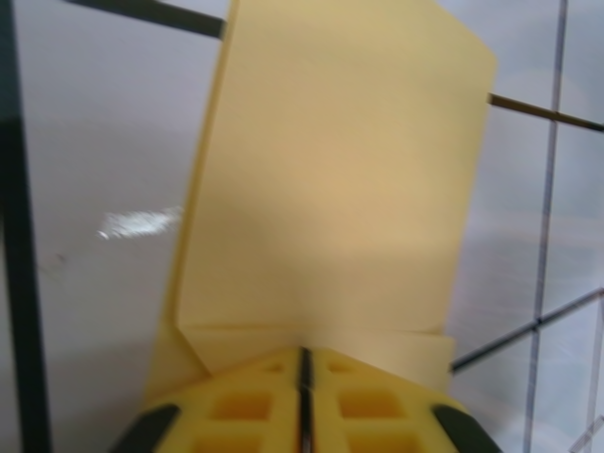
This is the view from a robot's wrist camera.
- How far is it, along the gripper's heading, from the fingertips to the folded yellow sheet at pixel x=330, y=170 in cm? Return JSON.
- {"result_cm": 2.2}
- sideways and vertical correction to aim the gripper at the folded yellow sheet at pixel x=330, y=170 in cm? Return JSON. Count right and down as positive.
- {"right_cm": 0.6, "down_cm": -4.4}
